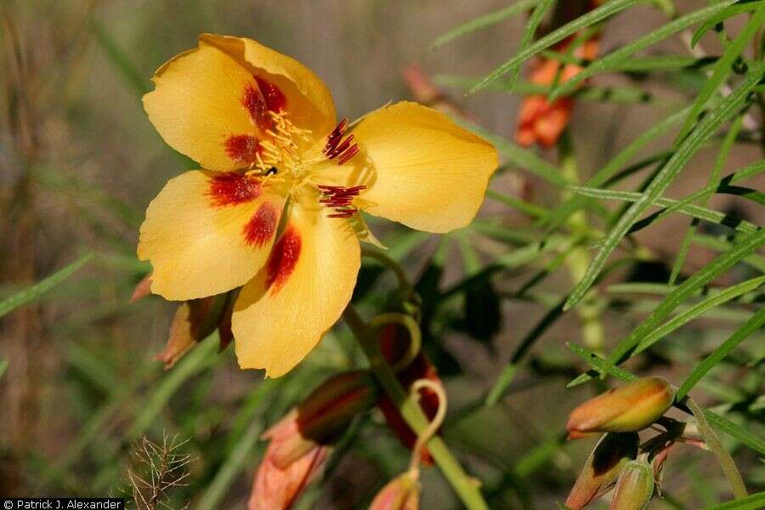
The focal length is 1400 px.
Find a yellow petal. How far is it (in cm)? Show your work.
Position in the image: (232, 99)
Edge pixels: (144, 106), (329, 93)
Size in the image = sqrt((329 - 144)^2 + (106 - 93)^2) = 185 px
True size ≈ 2.0 cm
Depth = focal length * true size / size in the image = 1400 * 2.0 / 185 = 15.1 cm
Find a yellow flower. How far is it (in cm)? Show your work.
Position in the image: (288, 189)
Edge pixels: (150, 205), (495, 167)
Size in the image = sqrt((495 - 150)^2 + (205 - 167)^2) = 347 px
True size ≈ 3.7 cm
Depth = focal length * true size / size in the image = 1400 * 3.7 / 347 = 14.9 cm
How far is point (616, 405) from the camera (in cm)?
13.4
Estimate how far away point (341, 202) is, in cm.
15.2
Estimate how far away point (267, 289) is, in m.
0.15
